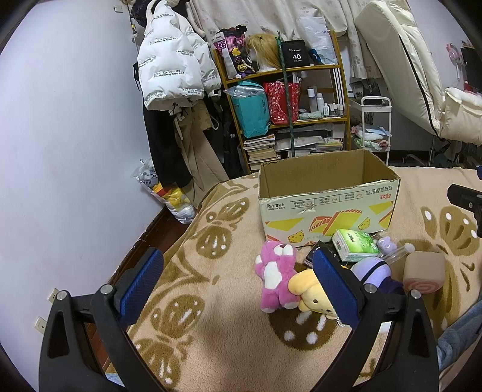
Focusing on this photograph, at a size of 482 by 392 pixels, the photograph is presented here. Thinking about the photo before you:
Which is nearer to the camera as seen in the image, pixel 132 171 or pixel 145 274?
pixel 145 274

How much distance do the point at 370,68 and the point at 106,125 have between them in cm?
167.5

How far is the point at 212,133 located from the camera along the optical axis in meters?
1.135

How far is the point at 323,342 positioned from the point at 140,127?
4.336 feet

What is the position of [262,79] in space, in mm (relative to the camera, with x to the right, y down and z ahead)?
(139, -672, 911)

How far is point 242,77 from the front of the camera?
883 mm

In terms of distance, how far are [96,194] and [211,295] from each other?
2.906 ft

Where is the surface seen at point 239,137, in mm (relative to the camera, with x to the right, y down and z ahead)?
(7, -358, 1097)

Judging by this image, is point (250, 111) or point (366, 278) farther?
point (250, 111)

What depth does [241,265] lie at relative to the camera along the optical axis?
32.6 centimetres

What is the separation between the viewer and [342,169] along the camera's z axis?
36.6 cm

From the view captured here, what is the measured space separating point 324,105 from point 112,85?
1327 millimetres

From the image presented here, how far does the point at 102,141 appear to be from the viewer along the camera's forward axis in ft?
2.638

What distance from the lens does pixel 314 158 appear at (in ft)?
1.195

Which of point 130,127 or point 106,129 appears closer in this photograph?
point 106,129

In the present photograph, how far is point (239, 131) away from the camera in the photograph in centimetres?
107.0

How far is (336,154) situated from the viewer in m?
0.351
